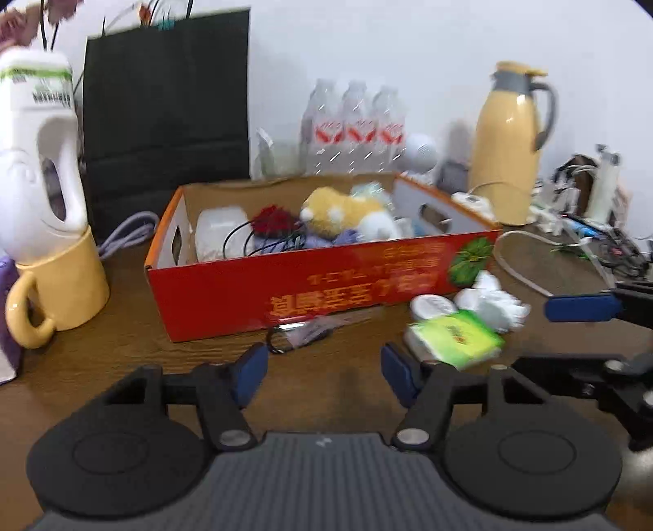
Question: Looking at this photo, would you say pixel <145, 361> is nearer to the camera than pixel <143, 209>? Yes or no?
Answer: yes

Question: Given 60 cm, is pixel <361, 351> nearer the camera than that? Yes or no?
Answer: yes

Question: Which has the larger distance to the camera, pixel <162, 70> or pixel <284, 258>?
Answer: pixel <162, 70>

